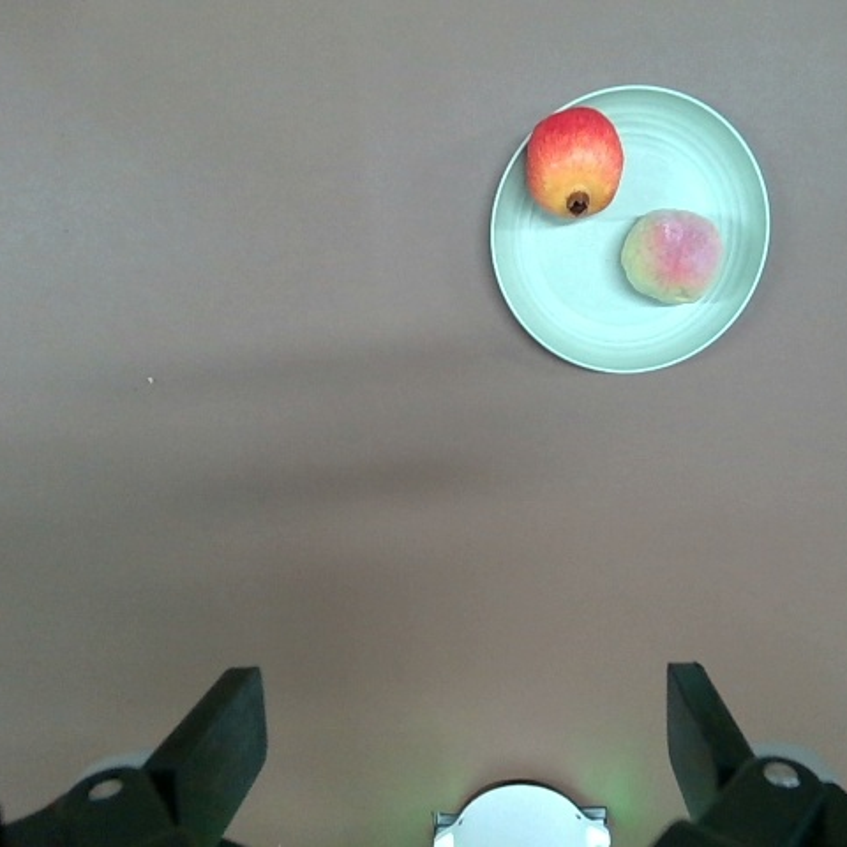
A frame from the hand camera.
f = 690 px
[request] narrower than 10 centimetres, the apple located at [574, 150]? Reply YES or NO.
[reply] YES
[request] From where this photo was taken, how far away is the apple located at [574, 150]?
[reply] 48.9 centimetres
